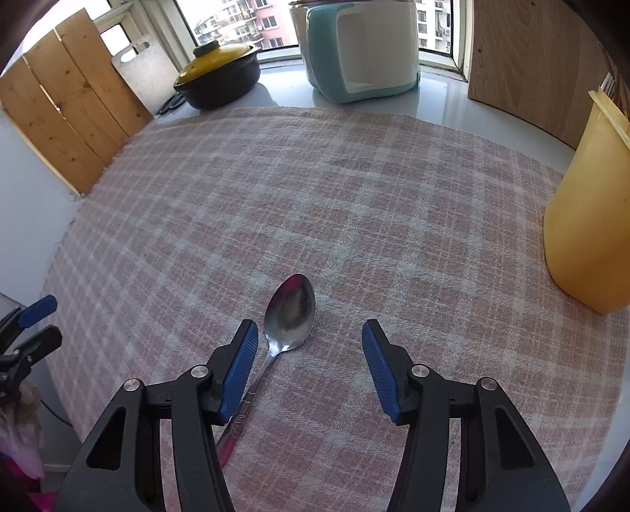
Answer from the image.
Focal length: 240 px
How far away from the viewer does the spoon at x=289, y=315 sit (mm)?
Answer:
Estimated at 145 mm.
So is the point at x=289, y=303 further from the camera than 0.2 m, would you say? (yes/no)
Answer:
No.
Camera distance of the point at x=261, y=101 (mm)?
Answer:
Roughly 311 mm.
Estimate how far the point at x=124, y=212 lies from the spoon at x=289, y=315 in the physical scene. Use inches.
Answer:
Close to 11.8 in.
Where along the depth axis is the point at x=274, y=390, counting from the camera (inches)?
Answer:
5.5 in, roughly.
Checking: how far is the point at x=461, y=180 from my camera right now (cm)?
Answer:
Somewhere near 17.7 cm.
